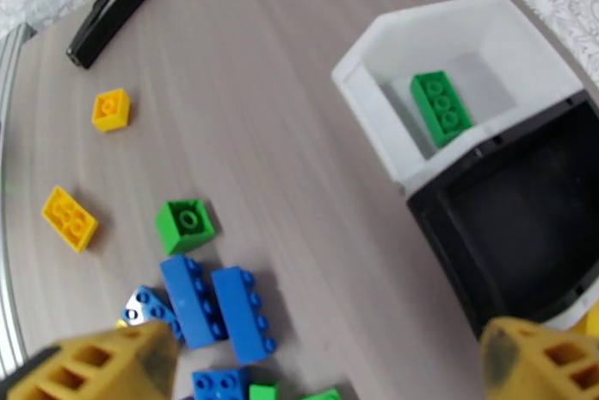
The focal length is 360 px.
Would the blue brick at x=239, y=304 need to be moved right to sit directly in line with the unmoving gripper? yes
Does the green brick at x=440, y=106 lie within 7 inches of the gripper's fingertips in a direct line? no
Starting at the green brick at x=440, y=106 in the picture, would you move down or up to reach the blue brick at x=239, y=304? down
